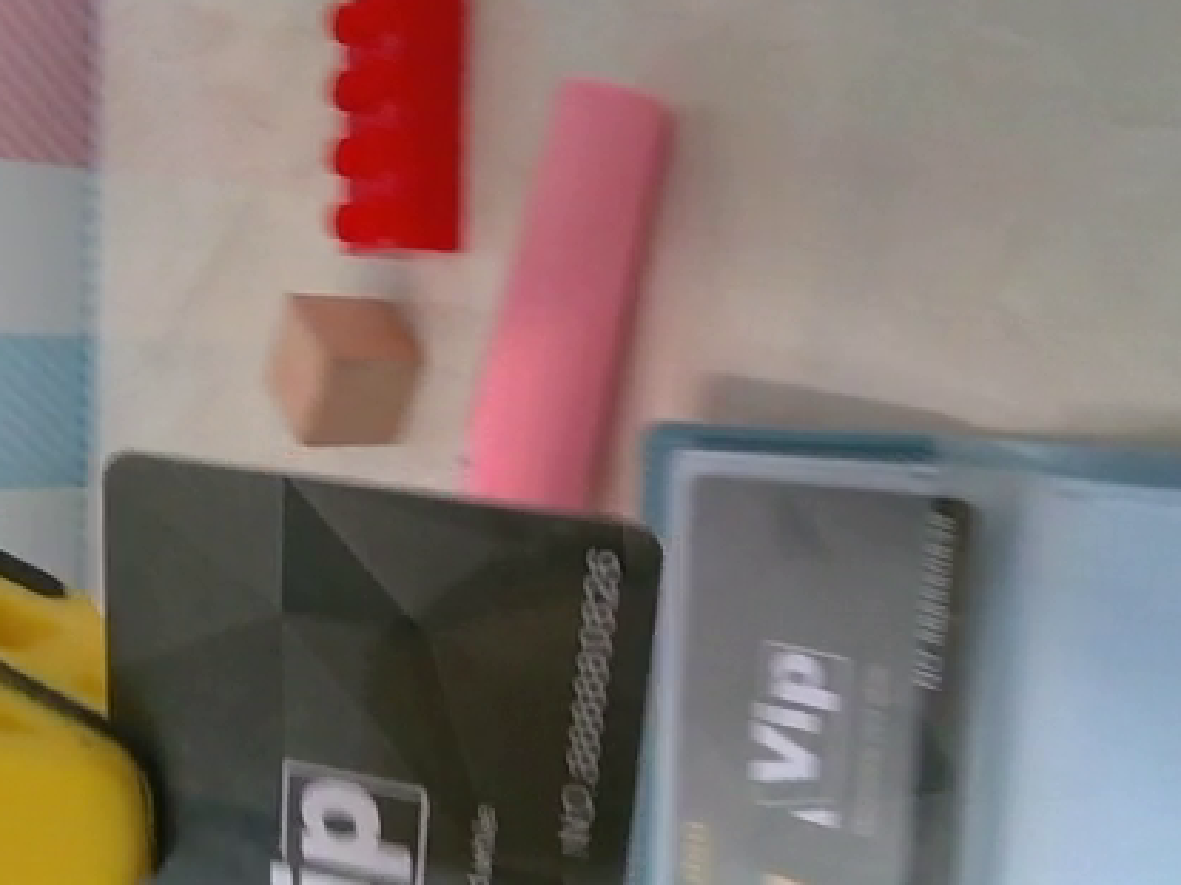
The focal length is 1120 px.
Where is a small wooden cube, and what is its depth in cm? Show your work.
Position in the image: (340, 365)
Edge pixels: (268, 369), (422, 369)
Apparent size = 422 - 268 = 154 px
True size ~ 4.3 cm
Depth = focal length * true size / apparent size = 1120 * 4.3 / 154 = 31.3 cm
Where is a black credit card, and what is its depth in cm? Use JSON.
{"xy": [377, 764], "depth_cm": 10.2}
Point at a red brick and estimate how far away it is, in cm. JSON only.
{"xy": [405, 115], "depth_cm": 26.8}
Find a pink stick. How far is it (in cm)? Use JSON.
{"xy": [570, 291], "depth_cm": 21.8}
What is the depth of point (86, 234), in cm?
59.4
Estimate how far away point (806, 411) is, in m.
0.200
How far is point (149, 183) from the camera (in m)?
0.470
